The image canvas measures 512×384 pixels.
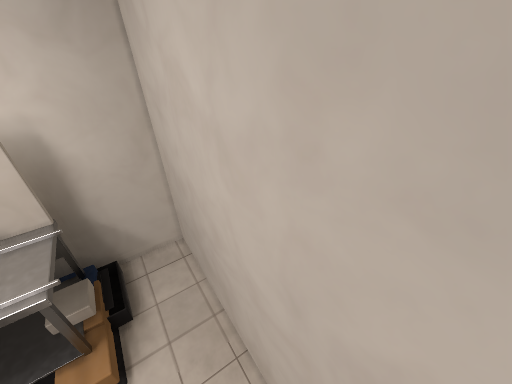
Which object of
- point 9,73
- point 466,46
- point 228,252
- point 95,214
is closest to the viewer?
point 466,46

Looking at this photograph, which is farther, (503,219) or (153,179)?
(153,179)

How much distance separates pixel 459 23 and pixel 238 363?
7.022 ft

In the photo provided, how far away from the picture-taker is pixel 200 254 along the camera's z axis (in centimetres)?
221.8

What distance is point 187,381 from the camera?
1.675m

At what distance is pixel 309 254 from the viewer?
0.657 meters

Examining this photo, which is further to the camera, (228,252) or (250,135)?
(228,252)

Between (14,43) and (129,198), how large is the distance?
1.319 m

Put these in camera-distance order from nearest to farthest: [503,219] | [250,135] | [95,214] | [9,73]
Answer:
[503,219] → [250,135] → [9,73] → [95,214]

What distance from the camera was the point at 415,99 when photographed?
316 mm

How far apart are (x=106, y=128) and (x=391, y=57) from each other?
215.5 centimetres

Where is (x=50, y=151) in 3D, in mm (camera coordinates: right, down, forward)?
(-1570, -309, 1778)

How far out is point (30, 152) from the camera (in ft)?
5.629

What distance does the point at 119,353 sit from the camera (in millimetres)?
1820

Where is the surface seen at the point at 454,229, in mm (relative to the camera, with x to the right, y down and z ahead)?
(280, 53, 328)

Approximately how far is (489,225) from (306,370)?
96.4cm

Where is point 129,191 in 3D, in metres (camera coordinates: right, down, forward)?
(-1.224, -0.005, 2.251)

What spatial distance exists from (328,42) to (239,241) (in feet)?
2.981

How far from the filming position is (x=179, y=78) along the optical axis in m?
1.078

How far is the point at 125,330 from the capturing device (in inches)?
77.92

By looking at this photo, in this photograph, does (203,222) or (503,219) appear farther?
(203,222)

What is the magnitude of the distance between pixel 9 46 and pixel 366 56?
2.123 m

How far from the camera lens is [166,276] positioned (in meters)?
2.418
